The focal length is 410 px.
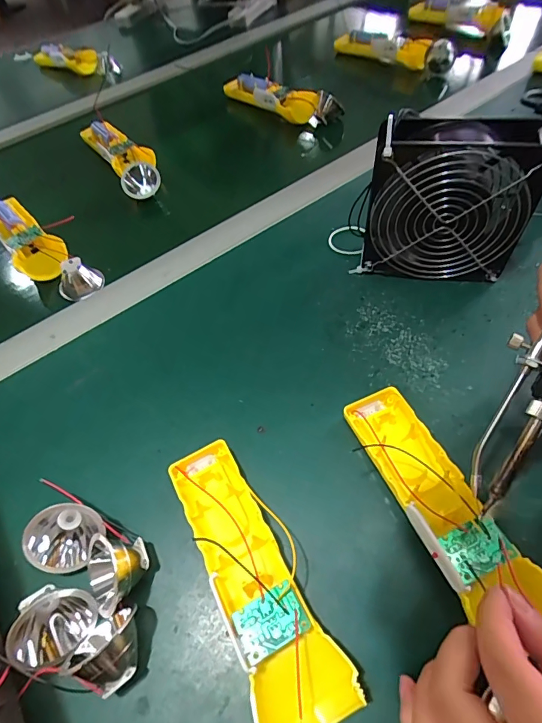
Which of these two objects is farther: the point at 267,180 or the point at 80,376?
the point at 267,180

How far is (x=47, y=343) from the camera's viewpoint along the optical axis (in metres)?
0.368

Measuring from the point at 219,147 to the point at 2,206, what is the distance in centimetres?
66.6

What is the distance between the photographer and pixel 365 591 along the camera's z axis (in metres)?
0.245

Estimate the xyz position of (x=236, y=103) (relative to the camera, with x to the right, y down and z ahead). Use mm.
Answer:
(-52, -393, 623)

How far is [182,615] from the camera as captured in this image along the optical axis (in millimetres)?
245

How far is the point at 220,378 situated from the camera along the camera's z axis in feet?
1.107

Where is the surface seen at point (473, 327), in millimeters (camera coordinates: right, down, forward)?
(168, -29, 341)

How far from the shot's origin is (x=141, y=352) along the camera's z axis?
36.1 centimetres

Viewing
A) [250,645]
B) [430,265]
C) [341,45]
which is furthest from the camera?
[341,45]

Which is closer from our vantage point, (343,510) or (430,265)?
(343,510)

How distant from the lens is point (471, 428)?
293 mm

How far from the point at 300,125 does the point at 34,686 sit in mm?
616

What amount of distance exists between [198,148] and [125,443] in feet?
3.100

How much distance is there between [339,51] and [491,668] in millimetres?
826

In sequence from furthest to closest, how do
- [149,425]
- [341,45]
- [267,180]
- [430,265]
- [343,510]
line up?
1. [267,180]
2. [341,45]
3. [430,265]
4. [149,425]
5. [343,510]

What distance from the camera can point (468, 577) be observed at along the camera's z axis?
0.219 meters

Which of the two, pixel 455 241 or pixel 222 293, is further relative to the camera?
pixel 222 293

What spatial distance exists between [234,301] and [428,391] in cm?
18.5

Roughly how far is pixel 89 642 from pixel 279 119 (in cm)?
61.3

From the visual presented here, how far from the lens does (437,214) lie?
1.044 feet

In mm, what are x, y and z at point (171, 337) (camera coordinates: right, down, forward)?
(-89, -21, 366)

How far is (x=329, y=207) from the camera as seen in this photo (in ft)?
1.440
